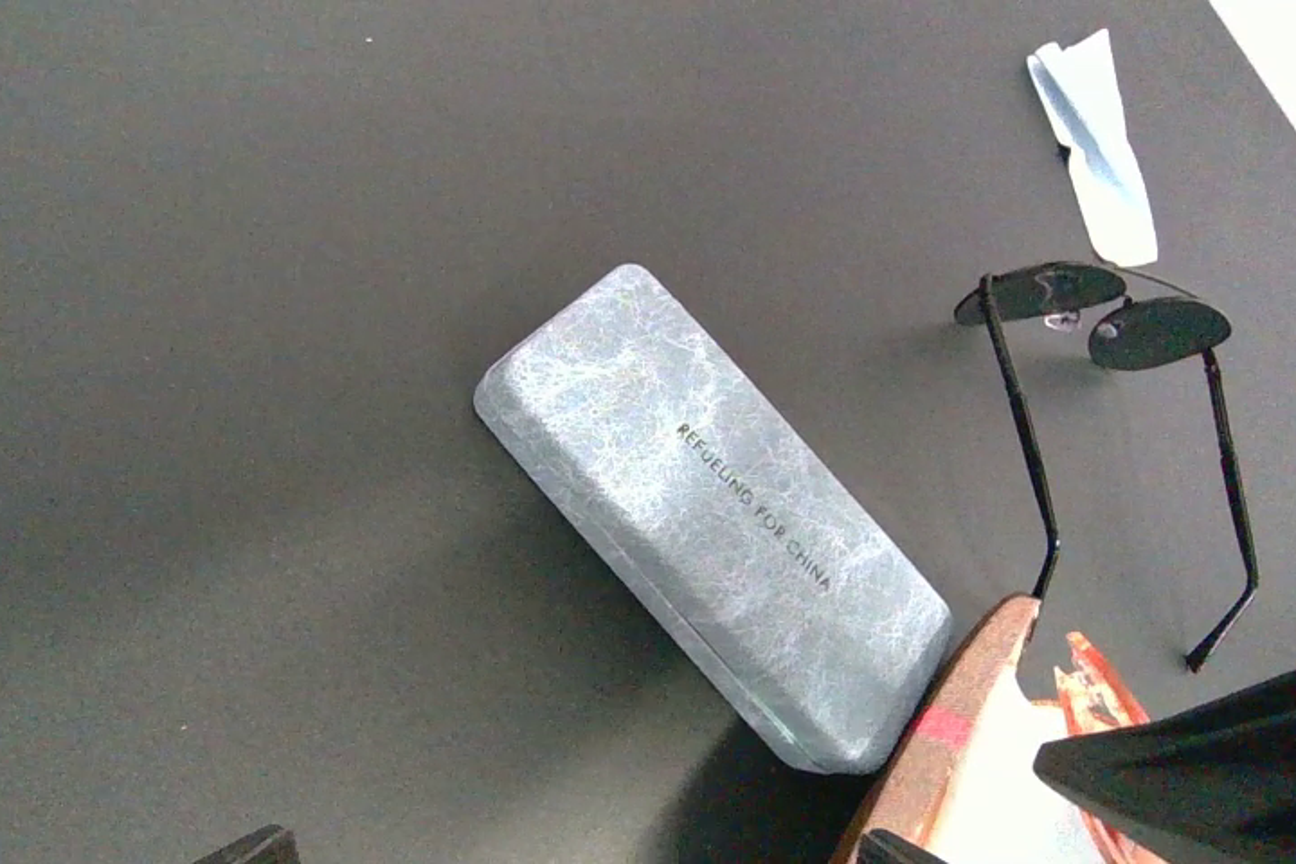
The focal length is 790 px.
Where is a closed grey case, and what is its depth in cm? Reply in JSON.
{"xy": [710, 513], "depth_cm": 22.4}
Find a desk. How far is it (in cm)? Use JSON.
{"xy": [80, 270], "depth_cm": 20.8}
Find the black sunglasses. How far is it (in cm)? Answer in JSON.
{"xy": [1158, 332], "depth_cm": 35.0}
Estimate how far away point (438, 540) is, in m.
0.226
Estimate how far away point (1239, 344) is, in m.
0.444
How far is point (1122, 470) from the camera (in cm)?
36.5
